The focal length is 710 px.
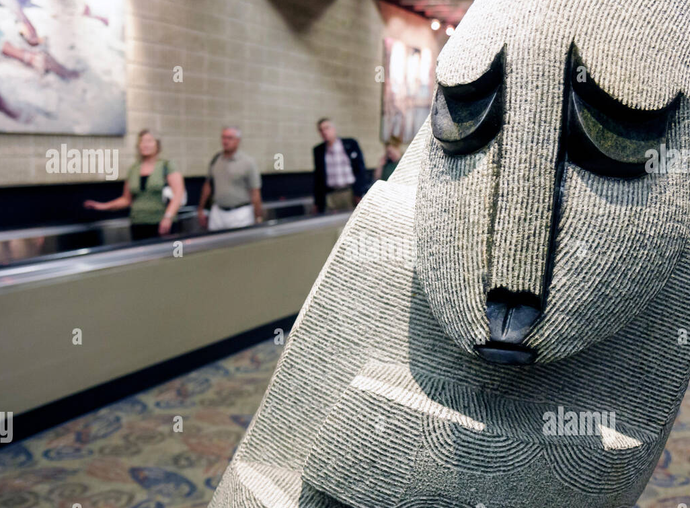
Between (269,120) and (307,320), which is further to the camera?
(269,120)

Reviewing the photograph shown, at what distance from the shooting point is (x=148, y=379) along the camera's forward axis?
4.99 m

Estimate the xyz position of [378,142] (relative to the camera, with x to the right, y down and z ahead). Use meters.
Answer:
(0.67, -2.19, 13.99)

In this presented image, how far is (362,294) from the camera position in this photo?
1.63m

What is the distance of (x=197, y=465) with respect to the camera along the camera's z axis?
149 inches

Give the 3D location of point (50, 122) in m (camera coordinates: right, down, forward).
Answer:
(-2.87, -1.28, 7.12)

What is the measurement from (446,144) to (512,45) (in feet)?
0.67

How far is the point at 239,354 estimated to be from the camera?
5.91 metres

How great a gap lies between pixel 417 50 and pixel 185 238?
10.6 m

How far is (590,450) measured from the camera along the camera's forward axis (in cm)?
141

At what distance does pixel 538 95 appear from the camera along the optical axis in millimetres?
1185

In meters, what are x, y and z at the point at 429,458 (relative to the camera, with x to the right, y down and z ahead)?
(0.17, 0.42, 1.42)

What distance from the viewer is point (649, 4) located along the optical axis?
1250 mm

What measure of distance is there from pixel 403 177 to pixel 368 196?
13 centimetres

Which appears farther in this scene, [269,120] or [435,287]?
[269,120]

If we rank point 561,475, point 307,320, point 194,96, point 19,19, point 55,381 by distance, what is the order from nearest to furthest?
point 561,475
point 307,320
point 55,381
point 19,19
point 194,96

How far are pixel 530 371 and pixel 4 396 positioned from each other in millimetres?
3344

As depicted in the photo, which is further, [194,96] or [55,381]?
[194,96]

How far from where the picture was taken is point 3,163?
22.4 ft

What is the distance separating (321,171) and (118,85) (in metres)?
2.36

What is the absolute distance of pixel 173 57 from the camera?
28.6 feet

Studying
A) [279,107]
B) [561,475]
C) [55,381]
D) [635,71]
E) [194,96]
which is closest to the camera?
[635,71]

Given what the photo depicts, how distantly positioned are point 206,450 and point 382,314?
8.88ft
